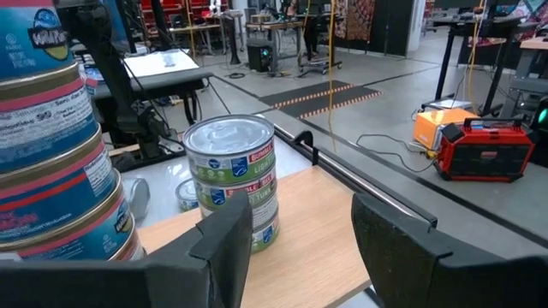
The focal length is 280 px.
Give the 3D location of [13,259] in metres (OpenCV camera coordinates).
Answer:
(-0.151, 0.059, 0.156)

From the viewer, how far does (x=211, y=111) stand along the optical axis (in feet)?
12.117

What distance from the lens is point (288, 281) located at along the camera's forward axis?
10.21 inches

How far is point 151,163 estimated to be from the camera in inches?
30.89

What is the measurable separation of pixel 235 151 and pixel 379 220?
16.5 cm

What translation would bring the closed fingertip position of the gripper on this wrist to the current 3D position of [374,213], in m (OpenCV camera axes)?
(0.019, -0.001, -0.026)

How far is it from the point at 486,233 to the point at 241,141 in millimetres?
1894

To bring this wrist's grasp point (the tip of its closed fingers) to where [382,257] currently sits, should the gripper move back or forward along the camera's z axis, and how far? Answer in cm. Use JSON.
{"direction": "back", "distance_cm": 3.1}

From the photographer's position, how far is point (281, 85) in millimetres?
4608

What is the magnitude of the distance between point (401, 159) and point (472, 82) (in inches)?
84.76

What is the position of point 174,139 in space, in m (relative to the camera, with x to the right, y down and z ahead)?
(-0.326, -0.050, 0.869)

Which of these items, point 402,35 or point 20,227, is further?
point 402,35

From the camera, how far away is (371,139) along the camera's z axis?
2.735 metres

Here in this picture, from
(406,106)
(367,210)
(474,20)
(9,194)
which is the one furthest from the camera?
(406,106)

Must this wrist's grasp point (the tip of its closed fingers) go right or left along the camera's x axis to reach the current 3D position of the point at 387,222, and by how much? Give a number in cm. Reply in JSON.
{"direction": "right", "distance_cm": 2.0}

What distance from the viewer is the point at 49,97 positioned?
0.139 meters

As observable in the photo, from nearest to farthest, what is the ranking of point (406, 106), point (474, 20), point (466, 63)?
1. point (474, 20)
2. point (406, 106)
3. point (466, 63)

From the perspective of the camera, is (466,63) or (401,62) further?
(401,62)

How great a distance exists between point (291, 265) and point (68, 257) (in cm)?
18.4

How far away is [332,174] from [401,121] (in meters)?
2.954

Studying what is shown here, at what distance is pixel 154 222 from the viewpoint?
0.574 meters

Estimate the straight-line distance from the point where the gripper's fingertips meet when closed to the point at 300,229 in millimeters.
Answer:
220

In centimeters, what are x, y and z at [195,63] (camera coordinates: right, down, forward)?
(-36.9, -41.4, 124.0)

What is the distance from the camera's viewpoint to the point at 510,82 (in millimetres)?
2436

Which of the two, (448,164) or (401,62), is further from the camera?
(401,62)

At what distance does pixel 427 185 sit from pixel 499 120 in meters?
0.742

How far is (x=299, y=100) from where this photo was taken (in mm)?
3907
